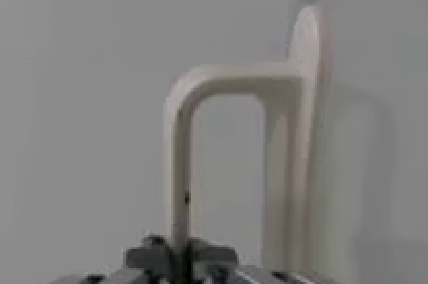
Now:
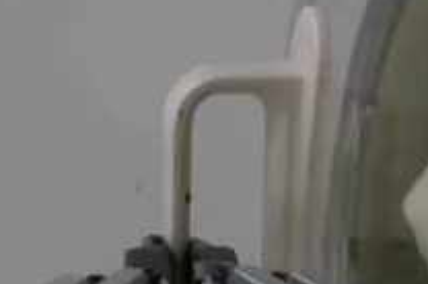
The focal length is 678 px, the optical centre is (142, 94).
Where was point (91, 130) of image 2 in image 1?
out of view
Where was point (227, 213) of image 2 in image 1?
out of view
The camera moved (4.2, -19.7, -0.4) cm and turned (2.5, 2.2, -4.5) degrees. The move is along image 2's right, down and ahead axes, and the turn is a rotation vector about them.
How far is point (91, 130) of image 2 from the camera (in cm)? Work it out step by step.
In image 1: out of view, so can't triangulate
Depth ≈ 54.6 cm
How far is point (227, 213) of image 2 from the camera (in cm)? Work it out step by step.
In image 1: out of view, so can't triangulate
Depth ≈ 55.4 cm
